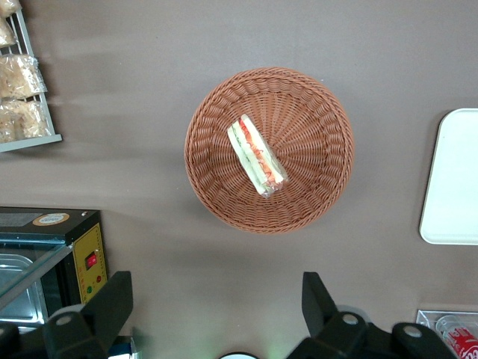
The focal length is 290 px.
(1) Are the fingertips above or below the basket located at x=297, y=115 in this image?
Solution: below
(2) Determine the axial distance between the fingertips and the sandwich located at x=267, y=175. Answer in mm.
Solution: 290 mm
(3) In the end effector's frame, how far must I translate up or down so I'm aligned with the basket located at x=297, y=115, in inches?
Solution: 4.4 in up
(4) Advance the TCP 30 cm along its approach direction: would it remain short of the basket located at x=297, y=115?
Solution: yes
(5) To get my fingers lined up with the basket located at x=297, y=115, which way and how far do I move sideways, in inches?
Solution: 4.6 in to the right
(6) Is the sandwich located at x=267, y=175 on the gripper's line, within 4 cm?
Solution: no
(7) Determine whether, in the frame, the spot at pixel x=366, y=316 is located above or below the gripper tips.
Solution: below
